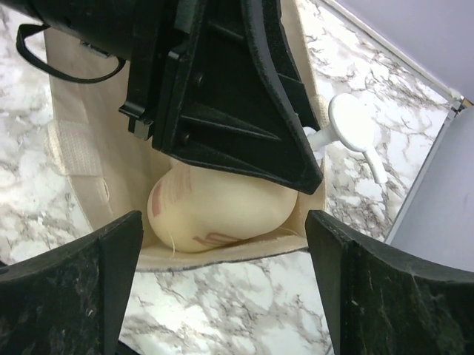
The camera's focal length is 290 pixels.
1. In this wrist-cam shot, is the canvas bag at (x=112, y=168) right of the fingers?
nope
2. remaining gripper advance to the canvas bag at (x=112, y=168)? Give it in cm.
About 7.1 centimetres, forward only.
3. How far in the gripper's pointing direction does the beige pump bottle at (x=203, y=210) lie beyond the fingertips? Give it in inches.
The beige pump bottle at (x=203, y=210) is 1.0 inches ahead.
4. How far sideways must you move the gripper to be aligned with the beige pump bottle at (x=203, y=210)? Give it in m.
Roughly 0.016 metres to the left for the beige pump bottle at (x=203, y=210).
